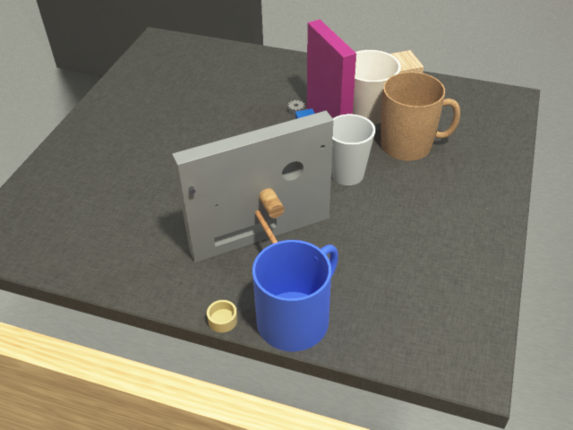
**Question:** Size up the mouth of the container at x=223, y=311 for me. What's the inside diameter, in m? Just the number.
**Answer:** 0.031

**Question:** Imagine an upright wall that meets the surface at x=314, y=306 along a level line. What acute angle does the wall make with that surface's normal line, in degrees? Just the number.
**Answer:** 90

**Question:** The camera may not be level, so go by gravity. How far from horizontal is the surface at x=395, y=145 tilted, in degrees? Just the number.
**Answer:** 85

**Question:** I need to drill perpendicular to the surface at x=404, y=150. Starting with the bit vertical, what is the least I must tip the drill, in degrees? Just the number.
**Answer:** 84

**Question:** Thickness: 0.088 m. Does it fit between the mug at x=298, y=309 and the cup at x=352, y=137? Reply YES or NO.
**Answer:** YES

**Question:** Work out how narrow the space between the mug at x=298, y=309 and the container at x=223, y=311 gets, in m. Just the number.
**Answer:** 0.024

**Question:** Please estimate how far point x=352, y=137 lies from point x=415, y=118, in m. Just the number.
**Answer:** 0.097

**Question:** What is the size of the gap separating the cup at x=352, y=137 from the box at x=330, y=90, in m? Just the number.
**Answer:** 0.036

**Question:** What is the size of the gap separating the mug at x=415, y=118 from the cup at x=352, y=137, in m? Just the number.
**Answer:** 0.041

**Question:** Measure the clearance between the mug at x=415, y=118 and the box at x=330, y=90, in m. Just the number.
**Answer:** 0.044

